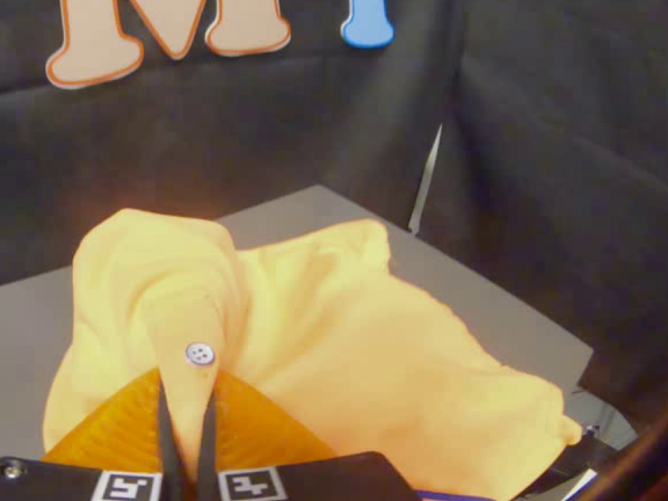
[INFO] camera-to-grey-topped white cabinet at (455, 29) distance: Grey-topped white cabinet not visible
